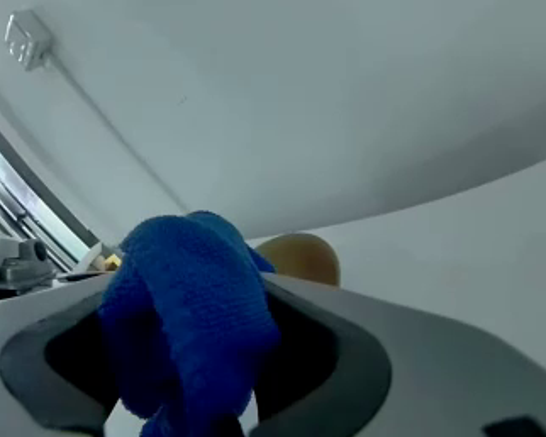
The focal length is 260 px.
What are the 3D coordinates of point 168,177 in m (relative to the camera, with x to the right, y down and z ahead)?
(-0.179, -0.068, 0.414)

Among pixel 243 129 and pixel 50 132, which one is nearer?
pixel 243 129

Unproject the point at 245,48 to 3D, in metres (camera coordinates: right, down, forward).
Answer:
(-0.022, -0.187, 0.242)

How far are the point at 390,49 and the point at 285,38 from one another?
11.0cm

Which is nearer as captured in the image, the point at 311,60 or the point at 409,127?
the point at 311,60

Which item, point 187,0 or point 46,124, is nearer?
point 187,0

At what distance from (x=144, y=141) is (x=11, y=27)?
33.1 cm

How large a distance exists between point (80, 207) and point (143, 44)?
0.50 meters

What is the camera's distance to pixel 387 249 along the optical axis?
0.823 feet

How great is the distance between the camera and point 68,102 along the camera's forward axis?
0.33 m

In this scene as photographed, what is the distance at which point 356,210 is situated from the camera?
380 mm

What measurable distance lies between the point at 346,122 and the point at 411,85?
8.1 cm

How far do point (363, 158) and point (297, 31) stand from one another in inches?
6.73

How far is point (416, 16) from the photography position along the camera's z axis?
19.4 centimetres

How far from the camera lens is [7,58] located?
26.8 centimetres

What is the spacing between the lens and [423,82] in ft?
0.79

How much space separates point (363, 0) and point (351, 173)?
20.3 centimetres

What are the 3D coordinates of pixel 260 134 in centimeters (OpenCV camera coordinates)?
(-1.4, -10.8, 32.2)

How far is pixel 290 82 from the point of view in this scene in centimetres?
26.4

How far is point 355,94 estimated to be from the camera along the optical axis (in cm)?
26.3

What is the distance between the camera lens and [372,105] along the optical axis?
26.9cm

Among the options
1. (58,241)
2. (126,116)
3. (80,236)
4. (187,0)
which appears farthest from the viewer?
(58,241)

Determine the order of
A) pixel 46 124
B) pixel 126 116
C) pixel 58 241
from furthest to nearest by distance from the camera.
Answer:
pixel 58 241 → pixel 46 124 → pixel 126 116
